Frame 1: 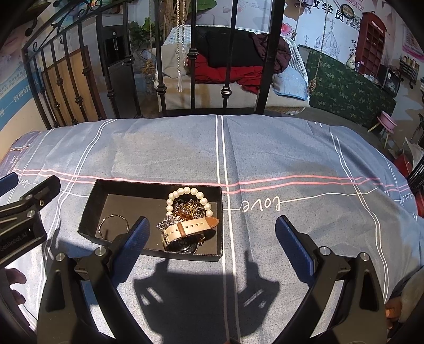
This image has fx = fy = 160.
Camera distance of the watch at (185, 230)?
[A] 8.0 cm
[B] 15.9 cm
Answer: [B] 15.9 cm
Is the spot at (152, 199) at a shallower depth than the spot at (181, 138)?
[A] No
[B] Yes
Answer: [B] Yes
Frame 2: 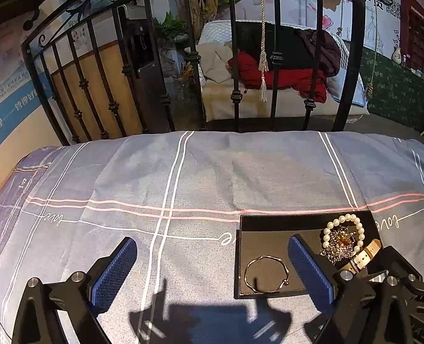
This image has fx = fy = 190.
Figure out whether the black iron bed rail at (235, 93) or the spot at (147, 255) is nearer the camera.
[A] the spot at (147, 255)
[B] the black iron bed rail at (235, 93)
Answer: [A] the spot at (147, 255)
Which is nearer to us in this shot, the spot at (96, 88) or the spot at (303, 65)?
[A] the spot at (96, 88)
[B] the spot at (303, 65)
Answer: [A] the spot at (96, 88)
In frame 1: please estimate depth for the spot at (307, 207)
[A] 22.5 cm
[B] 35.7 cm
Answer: [A] 22.5 cm
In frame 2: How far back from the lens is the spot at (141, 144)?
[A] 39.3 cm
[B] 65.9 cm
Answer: [A] 39.3 cm
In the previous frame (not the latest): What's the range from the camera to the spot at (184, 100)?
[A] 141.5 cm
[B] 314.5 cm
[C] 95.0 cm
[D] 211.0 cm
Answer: [C] 95.0 cm
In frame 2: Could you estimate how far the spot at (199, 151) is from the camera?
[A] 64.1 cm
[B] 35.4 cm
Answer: [B] 35.4 cm
